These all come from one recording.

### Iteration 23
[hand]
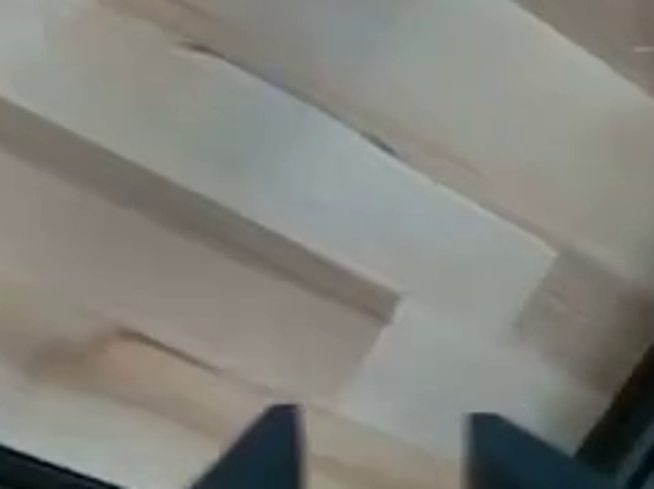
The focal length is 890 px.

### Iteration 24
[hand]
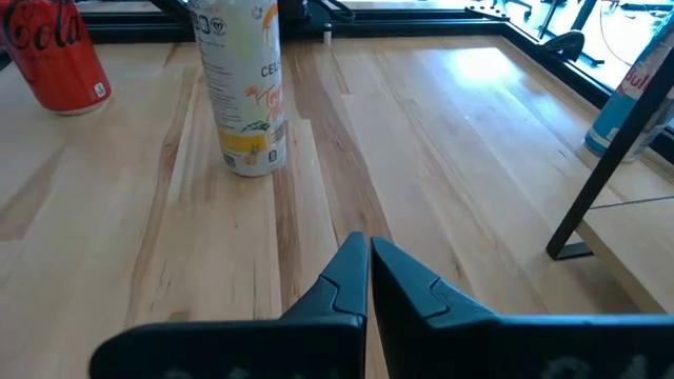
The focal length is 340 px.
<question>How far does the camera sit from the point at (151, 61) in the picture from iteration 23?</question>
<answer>~23.1 cm</answer>

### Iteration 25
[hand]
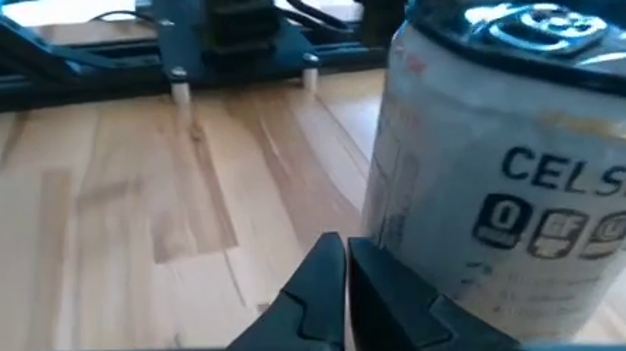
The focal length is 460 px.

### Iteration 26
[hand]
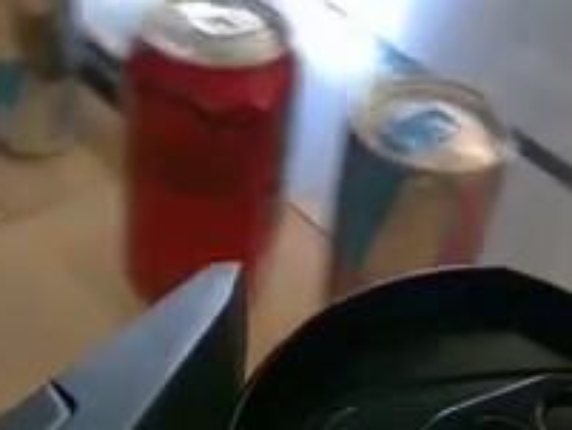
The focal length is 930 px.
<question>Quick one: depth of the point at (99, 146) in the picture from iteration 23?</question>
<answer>~23.5 cm</answer>
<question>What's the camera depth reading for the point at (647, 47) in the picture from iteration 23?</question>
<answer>~25.9 cm</answer>
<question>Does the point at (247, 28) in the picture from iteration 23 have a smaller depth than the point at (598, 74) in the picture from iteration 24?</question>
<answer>yes</answer>
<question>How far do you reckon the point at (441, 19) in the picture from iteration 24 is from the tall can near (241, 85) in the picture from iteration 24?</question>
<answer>~49.6 cm</answer>
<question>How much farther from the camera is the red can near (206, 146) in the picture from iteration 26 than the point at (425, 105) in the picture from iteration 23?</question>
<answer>8.0 cm</answer>
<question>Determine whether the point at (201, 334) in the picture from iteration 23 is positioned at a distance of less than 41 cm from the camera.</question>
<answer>yes</answer>
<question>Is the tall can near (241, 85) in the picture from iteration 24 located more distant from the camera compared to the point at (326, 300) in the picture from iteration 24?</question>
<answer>yes</answer>
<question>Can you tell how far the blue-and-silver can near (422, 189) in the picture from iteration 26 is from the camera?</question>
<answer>~27.0 cm</answer>
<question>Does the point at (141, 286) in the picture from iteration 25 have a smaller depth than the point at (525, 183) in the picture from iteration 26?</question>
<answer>yes</answer>
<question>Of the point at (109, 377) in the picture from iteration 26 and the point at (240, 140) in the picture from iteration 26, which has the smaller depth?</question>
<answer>the point at (109, 377) in the picture from iteration 26</answer>
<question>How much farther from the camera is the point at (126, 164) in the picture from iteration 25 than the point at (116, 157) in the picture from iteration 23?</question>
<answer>6.1 cm</answer>
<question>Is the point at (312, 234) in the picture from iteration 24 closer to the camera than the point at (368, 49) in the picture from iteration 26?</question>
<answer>yes</answer>
